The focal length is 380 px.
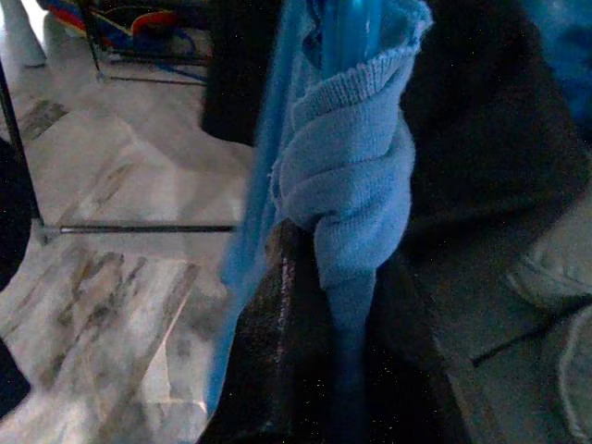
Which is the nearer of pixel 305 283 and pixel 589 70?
pixel 305 283

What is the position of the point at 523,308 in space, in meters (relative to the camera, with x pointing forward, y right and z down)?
(0.349, 0.215, 0.085)

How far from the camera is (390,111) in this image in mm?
64

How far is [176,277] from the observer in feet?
2.748

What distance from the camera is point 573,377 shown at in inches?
11.70

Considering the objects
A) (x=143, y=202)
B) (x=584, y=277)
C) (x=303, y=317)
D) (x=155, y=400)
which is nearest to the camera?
(x=303, y=317)

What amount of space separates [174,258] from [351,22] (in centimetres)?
85.9

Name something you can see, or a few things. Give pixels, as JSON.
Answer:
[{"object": "blue plastic hanger", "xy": [347, 38]}]

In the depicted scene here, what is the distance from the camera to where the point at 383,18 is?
0.065 meters

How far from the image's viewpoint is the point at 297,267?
64mm

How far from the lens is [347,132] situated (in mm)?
63

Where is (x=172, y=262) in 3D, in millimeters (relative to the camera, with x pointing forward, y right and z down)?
(858, -283, 101)

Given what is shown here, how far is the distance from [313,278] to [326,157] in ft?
0.070

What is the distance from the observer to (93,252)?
0.838 metres

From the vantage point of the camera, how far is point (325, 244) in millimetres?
64

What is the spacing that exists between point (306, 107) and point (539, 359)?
0.373 meters

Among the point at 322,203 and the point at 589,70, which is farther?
the point at 589,70

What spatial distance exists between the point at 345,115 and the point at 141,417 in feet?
2.485
